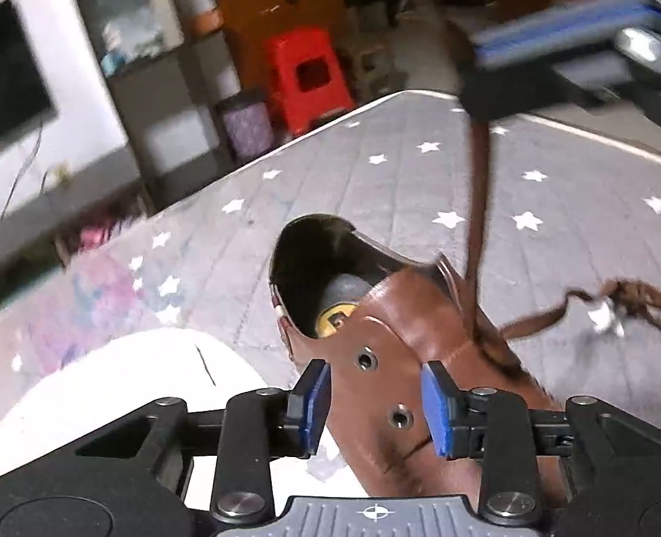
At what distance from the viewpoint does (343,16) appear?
2.235m

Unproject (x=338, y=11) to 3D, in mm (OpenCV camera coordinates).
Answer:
(16, -1387, 2210)

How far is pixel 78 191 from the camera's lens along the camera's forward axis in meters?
1.767

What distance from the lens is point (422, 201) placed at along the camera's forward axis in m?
0.410

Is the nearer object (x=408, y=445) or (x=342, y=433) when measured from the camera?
(x=408, y=445)

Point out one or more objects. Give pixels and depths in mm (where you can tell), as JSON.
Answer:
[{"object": "brown leather shoe", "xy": [415, 349], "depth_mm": 190}, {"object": "star-patterned table", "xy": [379, 202], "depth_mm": 428}, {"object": "red stool", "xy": [308, 79], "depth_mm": 2089}, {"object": "brown lace", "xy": [478, 202]}]

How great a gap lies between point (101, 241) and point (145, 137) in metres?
0.625

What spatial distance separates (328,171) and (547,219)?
247mm

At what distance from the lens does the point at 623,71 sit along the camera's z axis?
0.232ft

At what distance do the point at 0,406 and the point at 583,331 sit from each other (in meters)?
0.492

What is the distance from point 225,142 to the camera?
2.006 metres

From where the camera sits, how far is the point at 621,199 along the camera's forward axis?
1.122ft

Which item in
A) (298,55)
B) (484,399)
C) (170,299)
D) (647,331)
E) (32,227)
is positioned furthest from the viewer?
(298,55)

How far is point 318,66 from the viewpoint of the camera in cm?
206.3

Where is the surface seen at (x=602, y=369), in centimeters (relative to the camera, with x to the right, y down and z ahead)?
(16.0, 6.2, 23.3)

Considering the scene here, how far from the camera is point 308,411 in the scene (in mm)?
112

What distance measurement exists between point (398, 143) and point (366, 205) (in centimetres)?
12.9

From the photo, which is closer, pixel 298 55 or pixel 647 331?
pixel 647 331
